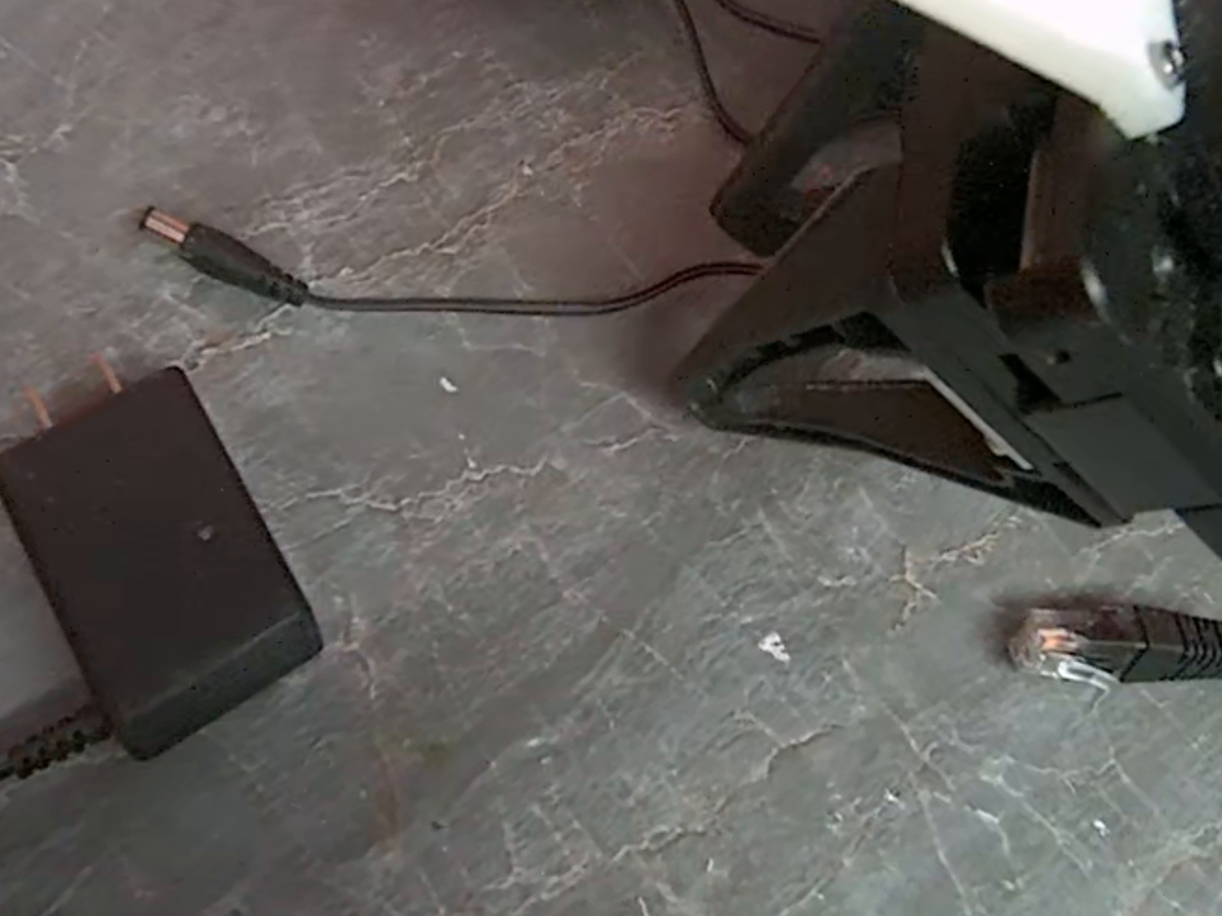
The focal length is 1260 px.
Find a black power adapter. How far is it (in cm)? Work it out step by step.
Location: (182, 612)
Opposite edges: (78, 411), (227, 709)
Span in the image = √((227 - 78)² + (709 - 411)²) = 333 px
Real span ≈ 5.3 cm
Depth = focal length · real span / span in the image = 1260 · 5.3 / 333 = 20.1 cm
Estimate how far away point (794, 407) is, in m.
0.23
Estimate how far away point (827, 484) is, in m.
0.26
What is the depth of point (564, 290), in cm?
26.8
